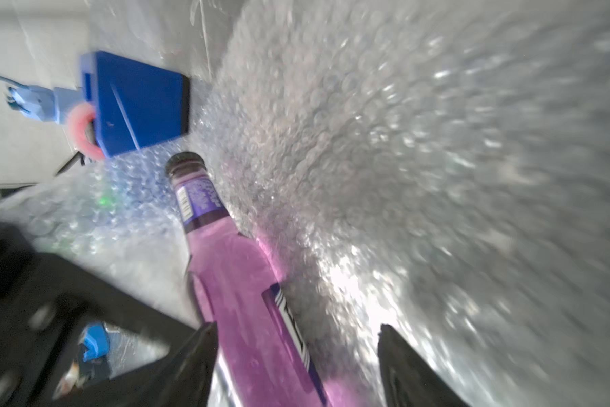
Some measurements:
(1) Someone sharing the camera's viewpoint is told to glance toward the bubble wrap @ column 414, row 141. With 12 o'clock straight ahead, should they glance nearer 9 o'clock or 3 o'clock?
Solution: 3 o'clock
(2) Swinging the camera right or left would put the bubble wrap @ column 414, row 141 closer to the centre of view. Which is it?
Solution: Right
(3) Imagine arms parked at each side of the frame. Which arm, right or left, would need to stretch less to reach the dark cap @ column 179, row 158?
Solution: Left
